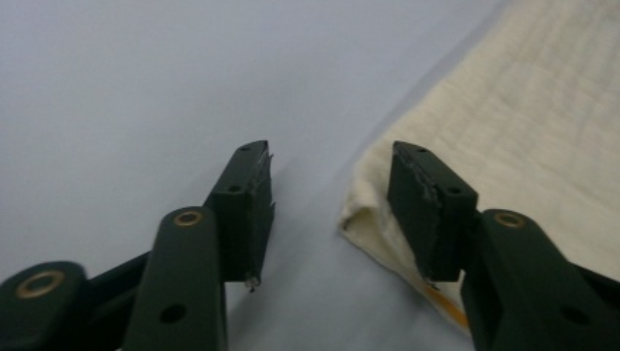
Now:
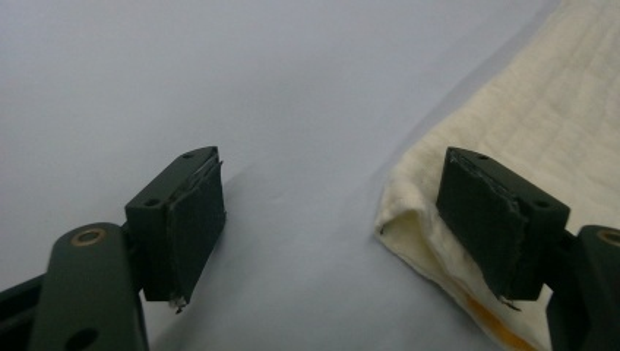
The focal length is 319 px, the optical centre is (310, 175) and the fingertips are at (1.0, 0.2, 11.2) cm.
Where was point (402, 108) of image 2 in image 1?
[372, 104]
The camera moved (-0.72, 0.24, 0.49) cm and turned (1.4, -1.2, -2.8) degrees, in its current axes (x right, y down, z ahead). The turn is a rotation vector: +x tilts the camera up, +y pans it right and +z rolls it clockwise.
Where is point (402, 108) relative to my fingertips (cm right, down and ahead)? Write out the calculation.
Match in image 1: (372, 104)
Lens distortion: small
With the camera's turn undone = (372, 104) rotated by (-1.4, 1.2, 2.8) degrees = (382, 115)
Parallax in x = 382 - 402 = -20 px
Pixels from centre = 382 - 310 = 72 px
Depth = (focal length * move right - pixels from centre * move ahead) / parallax = (319 * (-0.72) - 72 * 0.49) / (-20) = (-229.68 - 35.28) / (-20) = -264.96 / (-20) = 13.2 cm
Right of the camera = (x - centre x) * depth / focal length = (402 - 310) * 13.2 / 319 = 3.8 cm
Down from the camera = (y - centre y) * depth / focal length = (108 - 175) * 13.2 / 319 = -2.8 cm
Offset = (right, down, depth) - fingertips = (3.8, -2.8, 13.2) - (1.0, 0.2, 11.2) = (2.8, -3.0, 2.0) cm
Would closing now pinch that exact spot? no
